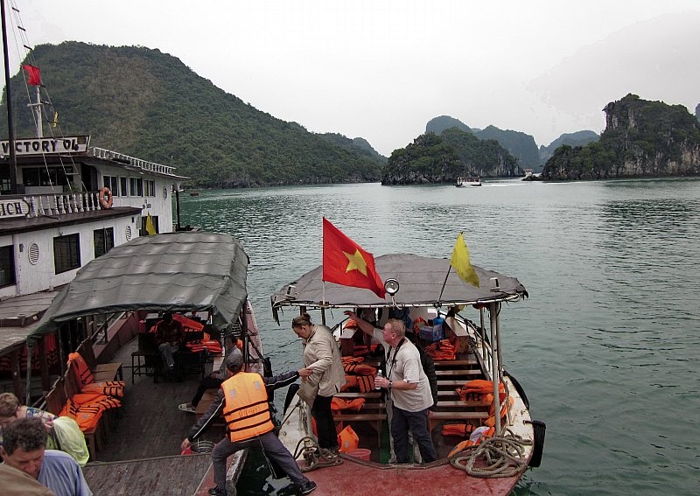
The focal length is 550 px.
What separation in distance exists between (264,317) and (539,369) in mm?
11299

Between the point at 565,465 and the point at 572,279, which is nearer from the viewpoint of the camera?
the point at 565,465

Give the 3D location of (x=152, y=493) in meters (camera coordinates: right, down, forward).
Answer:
(-2.35, 2.93, 6.52)

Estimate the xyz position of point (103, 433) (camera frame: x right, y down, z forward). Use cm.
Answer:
(-383, 288, 849)

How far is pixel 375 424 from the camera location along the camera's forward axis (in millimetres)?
8398

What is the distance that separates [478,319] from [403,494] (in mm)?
15342

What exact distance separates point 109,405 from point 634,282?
79.2 feet

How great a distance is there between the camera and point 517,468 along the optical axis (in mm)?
6723

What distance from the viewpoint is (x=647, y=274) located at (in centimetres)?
2727

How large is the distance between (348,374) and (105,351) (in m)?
6.01

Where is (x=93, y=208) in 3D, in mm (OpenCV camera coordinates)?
(-7802, -1196, 16609)

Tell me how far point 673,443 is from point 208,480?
9.37 metres

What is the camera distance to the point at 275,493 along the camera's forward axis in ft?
28.9

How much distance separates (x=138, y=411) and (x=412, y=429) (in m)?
5.27

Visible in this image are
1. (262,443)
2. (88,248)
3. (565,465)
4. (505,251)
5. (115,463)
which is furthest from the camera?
(505,251)

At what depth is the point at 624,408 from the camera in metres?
12.7

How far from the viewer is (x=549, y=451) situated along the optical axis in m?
10.6

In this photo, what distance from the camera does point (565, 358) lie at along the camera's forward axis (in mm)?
16156

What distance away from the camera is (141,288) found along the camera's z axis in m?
8.16

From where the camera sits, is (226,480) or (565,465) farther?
(565,465)

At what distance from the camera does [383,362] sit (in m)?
8.79

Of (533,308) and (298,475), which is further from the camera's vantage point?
(533,308)

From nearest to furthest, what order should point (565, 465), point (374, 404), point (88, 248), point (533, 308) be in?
point (374, 404), point (565, 465), point (88, 248), point (533, 308)
